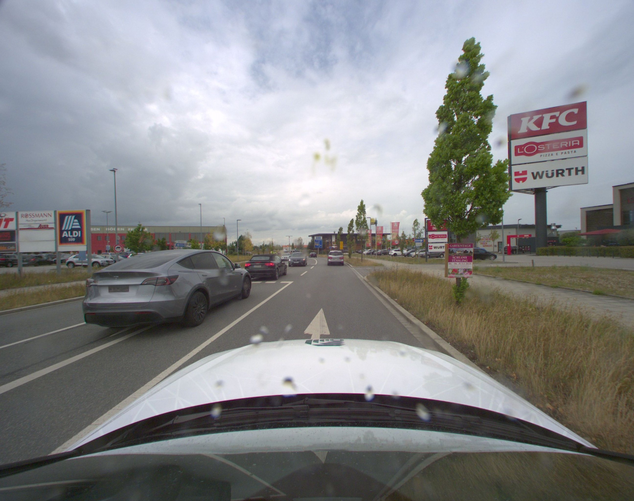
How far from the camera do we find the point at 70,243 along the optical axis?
1627 cm

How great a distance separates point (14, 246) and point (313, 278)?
2122 cm

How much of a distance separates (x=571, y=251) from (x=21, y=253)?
53670 mm

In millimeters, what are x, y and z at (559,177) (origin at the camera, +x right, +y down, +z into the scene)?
(31460, -9295, 31341)

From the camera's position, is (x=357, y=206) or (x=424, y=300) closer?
(x=424, y=300)

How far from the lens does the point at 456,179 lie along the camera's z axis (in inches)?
233

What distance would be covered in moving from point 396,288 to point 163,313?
6407 mm

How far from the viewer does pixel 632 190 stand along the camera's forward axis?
33.0 metres

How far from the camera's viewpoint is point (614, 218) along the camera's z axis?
113 ft

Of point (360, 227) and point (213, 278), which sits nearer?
point (213, 278)

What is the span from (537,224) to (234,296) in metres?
42.5

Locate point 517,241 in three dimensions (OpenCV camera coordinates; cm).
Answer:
(4069, -150, 4931)

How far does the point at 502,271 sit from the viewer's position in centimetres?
1322

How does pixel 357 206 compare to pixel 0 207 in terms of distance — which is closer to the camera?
pixel 0 207

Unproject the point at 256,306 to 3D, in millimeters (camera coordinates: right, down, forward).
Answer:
(-1792, 1574, 6549)

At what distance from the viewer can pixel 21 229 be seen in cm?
1644

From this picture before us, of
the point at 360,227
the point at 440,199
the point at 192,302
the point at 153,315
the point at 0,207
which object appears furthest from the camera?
the point at 360,227

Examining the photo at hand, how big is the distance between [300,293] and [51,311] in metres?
7.35

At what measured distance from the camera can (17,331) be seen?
500 cm

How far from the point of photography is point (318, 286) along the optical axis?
10.3 m

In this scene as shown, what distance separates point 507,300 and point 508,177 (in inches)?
109

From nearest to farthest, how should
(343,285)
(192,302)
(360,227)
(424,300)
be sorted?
(192,302) < (424,300) < (343,285) < (360,227)

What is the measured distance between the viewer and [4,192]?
12.4 m
